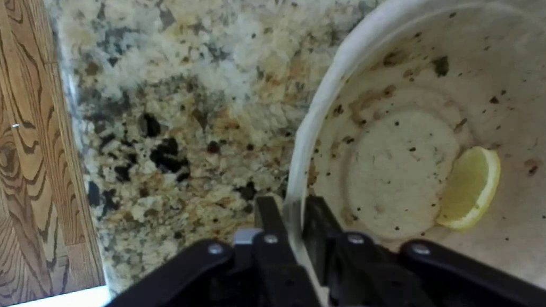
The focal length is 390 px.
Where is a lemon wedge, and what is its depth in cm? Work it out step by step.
Pixel: (470, 189)
Edges: (453, 229), (485, 149)
Apparent size = sqrt((485 - 453)^2 + (229 - 149)^2) = 86 px
Physical size ≈ 5.3 cm
Distance from the camera = focal length * physical size / apparent size = 390 * 5.3 / 86 = 24.0 cm
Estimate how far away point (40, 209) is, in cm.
107.5
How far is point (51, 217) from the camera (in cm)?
108.7
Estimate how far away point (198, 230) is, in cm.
22.5
